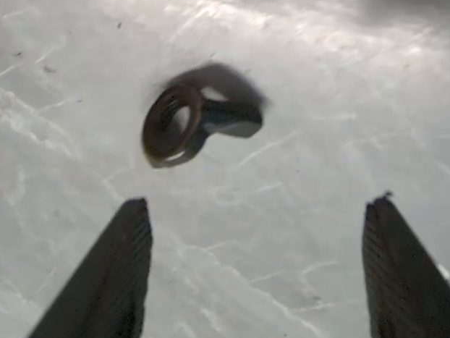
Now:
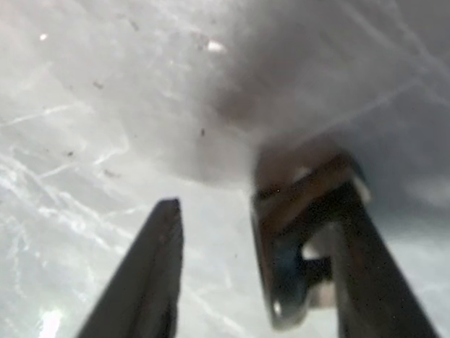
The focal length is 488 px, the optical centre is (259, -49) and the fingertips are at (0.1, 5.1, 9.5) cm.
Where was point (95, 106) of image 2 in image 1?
[43, 9]
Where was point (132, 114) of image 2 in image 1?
[70, 14]
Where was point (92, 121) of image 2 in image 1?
[40, 23]
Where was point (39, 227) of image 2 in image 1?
out of view
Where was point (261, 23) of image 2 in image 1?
out of view
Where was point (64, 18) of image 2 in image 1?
out of view
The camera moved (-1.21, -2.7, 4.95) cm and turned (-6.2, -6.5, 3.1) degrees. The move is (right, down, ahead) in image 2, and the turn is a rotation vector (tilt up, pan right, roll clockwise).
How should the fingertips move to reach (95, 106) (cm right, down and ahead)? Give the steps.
Same point in image 1: (43, 9)
Lens distortion: small
Without the rotation = (43, 9) rotated by (6.2, 6.5, -3.1) degrees = (110, -36)
Parallax in y = -36 - 106 = -142 px
Pixels from centre = -36 - (-49) = 13 px
Depth = (focal length * move down - pixels from centre * move ahead) / parallax = (488 * (-2.7) - 13 * 4.95) / (-142) = (-1317.6 - 64.35) / (-142) = -1381.95 / (-142) = 9.7 cm
Right of the camera ~ -3.3 cm
Down from the camera ~ 2.9 cm
Offset = (right, down, depth) - fingertips = (-3.3, 2.9, 9.7) - (0.1, 5.1, 9.5) = (-3.4, -2.2, 0.2) cm
Would closing now pinch that exact spot? no
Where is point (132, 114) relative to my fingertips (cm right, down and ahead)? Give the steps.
Same point in image 1: (70, 14)
Lens distortion: small
Without the rotation = (70, 14) rotated by (6.2, 6.5, -3.1) degrees = (135, -32)
Parallax in y = -32 - 114 = -146 px
Pixels from centre = -32 - (-49) = 17 px
Depth = (focal length * move down - pixels from centre * move ahead) / parallax = (488 * (-2.7) - 17 * 4.95) / (-146) = (-1317.6 - 84.15) / (-146) = -1401.75 / (-146) = 9.6 cm
Right of the camera ~ -2.5 cm
Down from the camera ~ 3.0 cm
Offset = (right, down, depth) - fingertips = (-2.5, 3.0, 9.6) - (0.1, 5.1, 9.5) = (-2.6, -2.1, 0.1) cm
Would closing now pinch that exact spot? no
